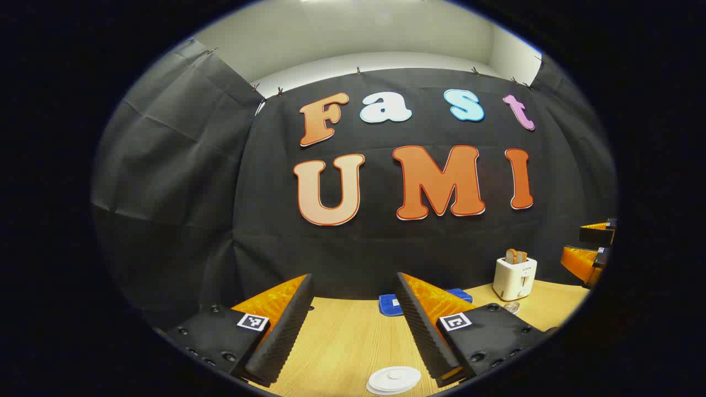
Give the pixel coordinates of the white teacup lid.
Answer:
[394, 380]

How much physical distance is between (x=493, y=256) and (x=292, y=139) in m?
1.11

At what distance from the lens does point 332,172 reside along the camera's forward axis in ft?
2.40

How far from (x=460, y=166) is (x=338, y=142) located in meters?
0.53

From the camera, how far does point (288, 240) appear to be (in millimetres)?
735

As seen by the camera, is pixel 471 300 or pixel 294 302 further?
pixel 471 300

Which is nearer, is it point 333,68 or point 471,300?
point 471,300

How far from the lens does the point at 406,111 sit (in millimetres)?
678

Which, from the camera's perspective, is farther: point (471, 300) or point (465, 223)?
point (465, 223)

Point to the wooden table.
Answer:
[342, 342]

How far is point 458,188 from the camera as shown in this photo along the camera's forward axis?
0.58m

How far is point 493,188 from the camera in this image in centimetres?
55.0

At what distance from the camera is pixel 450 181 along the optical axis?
1.946 ft

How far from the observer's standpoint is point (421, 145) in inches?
25.42

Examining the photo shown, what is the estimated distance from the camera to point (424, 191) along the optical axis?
2.024ft

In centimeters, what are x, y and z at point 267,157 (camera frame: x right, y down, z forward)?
(-43.4, -25.1, 79.7)

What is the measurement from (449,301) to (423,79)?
1049 millimetres

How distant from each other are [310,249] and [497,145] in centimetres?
98.7

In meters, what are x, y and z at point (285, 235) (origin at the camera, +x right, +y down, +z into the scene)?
(-0.299, 0.174, 0.739)
